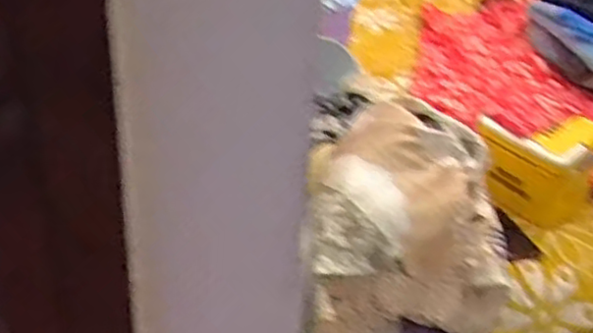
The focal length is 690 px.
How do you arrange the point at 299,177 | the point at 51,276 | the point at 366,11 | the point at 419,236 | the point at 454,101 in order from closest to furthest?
the point at 51,276 → the point at 299,177 → the point at 419,236 → the point at 454,101 → the point at 366,11

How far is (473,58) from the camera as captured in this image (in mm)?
1733

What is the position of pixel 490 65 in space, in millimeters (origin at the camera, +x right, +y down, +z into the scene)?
(496, -258, 1734)

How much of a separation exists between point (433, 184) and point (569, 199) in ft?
1.299

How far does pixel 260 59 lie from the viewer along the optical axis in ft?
1.311

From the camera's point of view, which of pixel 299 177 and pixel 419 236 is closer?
pixel 299 177

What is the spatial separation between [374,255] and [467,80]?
2.724ft

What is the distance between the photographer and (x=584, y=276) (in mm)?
1165

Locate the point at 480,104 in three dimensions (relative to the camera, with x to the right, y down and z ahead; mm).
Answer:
(406, -136, 1501)

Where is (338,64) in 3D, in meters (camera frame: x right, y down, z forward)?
(0.082, -0.199, 1.338)

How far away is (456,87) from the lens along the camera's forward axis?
1.619m

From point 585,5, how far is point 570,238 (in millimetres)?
720

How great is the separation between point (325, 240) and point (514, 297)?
0.359 metres

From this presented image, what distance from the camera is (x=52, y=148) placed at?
33.8cm

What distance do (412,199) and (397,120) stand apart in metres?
0.156

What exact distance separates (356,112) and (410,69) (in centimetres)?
54.4

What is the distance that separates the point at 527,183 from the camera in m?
1.250

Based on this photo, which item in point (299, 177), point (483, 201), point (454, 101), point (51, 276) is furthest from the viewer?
point (454, 101)

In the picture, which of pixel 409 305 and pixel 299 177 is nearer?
pixel 299 177

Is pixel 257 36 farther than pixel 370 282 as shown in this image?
No

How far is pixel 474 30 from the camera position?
1.860 m

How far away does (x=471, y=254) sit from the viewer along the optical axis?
1.002 m

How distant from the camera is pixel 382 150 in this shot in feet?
3.348
